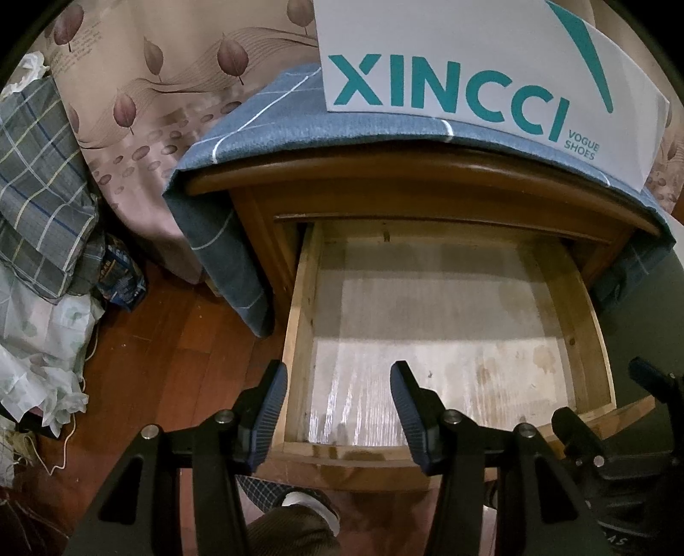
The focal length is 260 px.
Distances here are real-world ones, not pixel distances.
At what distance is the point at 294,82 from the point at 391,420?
0.397 m

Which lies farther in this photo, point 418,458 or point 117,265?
point 117,265

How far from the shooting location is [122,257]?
0.598 metres

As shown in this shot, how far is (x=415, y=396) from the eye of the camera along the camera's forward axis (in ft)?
0.288

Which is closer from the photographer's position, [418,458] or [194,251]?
[418,458]

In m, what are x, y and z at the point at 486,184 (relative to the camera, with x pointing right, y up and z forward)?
(0.092, 0.068, 0.134)

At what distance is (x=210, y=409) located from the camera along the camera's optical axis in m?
0.512

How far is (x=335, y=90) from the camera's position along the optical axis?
0.133 meters

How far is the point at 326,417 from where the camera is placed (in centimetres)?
25.2

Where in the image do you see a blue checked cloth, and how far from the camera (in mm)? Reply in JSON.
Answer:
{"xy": [265, 116], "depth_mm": 158}

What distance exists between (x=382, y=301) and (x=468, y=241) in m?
0.171

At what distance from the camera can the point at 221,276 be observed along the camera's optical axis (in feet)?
0.836

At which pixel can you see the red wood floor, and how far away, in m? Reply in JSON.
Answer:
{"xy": [171, 342], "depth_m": 0.613}

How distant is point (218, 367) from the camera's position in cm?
56.9

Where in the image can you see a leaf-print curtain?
(171, 77)

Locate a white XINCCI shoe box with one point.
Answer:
[470,64]

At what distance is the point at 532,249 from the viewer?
1.118 ft

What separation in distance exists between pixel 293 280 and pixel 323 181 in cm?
14.2

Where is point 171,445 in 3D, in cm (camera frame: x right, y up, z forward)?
(-5.5, -4.9, 6.3)

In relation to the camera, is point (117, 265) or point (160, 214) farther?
point (117, 265)

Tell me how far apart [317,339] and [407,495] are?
38.4 cm
